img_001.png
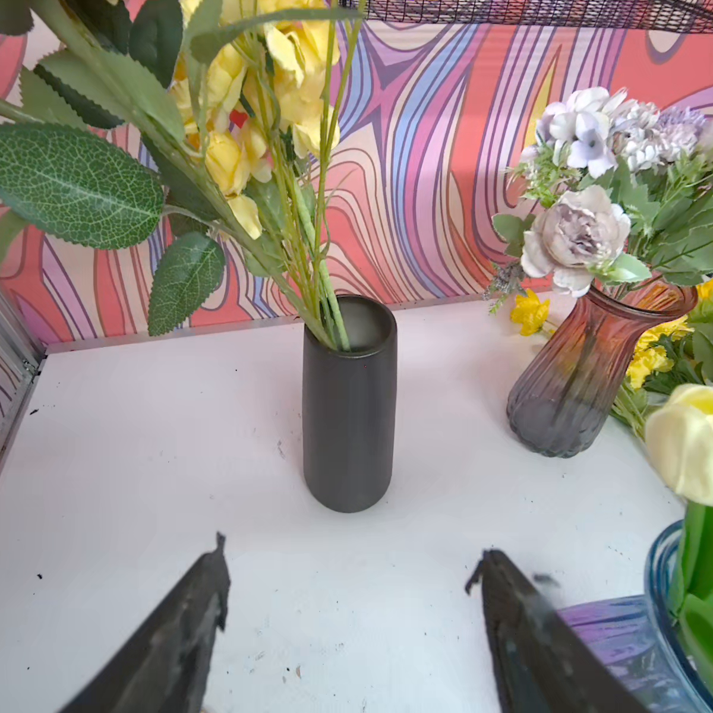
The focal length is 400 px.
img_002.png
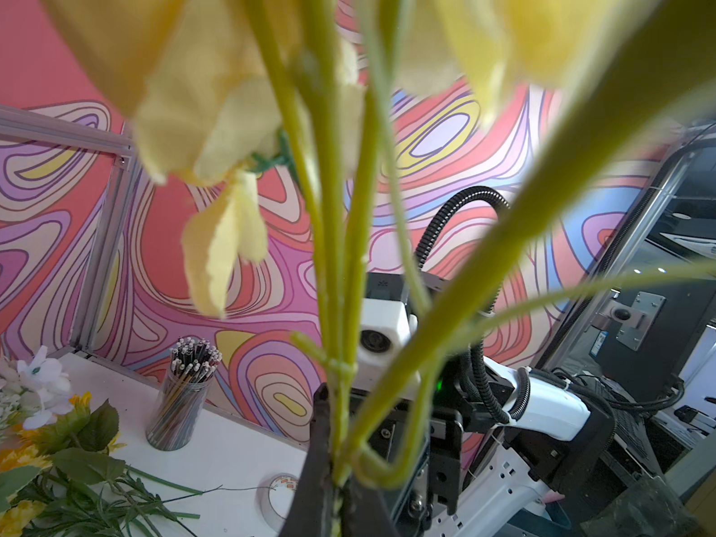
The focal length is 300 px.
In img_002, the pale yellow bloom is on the left.
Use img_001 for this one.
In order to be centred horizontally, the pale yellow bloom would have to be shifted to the left.
